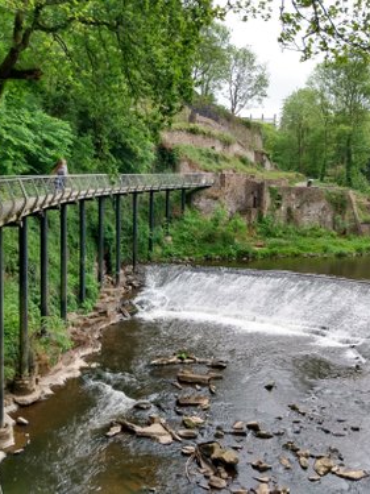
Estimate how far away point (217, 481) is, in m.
8.703
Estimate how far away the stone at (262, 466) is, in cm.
922.7
